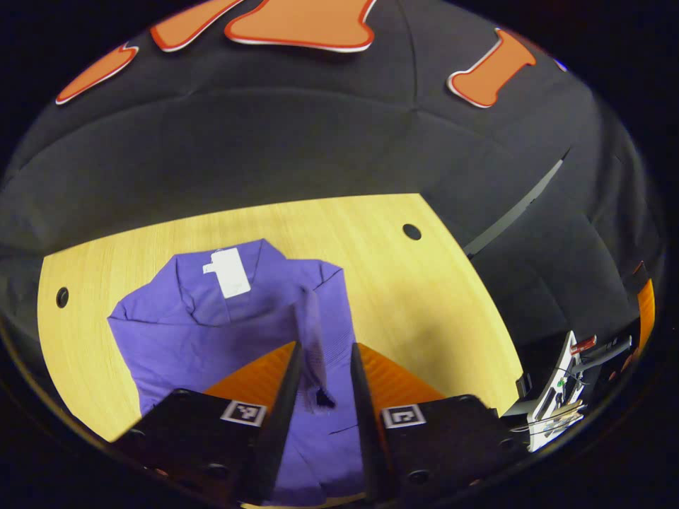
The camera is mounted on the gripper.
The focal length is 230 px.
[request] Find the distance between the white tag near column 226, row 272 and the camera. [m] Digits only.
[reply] 0.380
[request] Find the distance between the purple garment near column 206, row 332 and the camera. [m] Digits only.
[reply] 0.301
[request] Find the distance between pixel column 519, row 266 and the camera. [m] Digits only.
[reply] 0.744
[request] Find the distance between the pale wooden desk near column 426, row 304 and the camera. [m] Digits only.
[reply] 0.464
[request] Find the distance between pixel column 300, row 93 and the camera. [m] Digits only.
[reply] 0.226
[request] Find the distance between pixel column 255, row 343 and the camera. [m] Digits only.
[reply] 0.313
